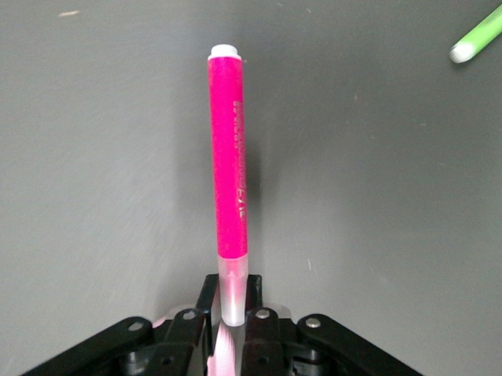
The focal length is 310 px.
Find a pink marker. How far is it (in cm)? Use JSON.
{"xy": [223, 62], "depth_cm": 12.9}
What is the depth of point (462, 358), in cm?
30.7
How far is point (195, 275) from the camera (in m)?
0.249
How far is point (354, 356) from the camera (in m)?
0.092
